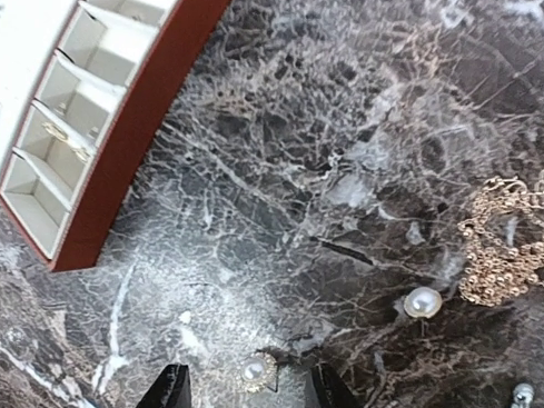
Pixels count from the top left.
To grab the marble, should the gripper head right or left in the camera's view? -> Right
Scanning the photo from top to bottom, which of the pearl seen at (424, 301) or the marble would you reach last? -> The pearl
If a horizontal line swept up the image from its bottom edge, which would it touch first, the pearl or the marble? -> The pearl
